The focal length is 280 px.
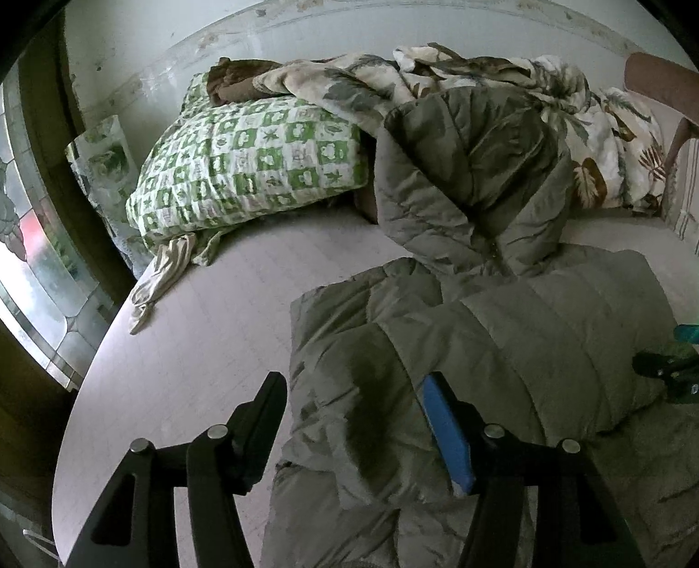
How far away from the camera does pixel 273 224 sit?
522mm

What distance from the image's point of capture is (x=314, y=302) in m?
0.266

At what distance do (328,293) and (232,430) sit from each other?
8.06 inches

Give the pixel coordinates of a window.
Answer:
(22, 265)

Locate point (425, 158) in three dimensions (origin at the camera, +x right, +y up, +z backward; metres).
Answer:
(0.099, 0.168, -0.336)

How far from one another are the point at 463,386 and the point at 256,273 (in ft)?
1.158

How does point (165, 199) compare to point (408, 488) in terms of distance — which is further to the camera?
point (165, 199)

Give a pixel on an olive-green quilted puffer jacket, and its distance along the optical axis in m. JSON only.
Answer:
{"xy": [490, 338], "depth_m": 0.192}

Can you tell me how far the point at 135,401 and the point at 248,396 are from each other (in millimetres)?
190

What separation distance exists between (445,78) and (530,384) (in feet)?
1.932

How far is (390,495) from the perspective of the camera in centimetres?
12.6

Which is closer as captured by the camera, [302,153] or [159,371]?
[159,371]

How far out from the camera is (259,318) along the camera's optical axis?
353 millimetres

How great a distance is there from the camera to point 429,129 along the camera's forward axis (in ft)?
1.028

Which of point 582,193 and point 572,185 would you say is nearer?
point 572,185

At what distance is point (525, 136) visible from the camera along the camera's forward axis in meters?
0.278

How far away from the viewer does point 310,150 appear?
37.3 cm

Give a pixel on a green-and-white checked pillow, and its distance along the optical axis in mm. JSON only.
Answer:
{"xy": [254, 164], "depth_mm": 388}

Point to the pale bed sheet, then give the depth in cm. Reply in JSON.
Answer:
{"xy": [194, 348], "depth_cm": 33.2}

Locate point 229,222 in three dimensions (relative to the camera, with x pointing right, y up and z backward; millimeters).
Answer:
(-222, 116, -477)

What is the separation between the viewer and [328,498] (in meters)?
0.151
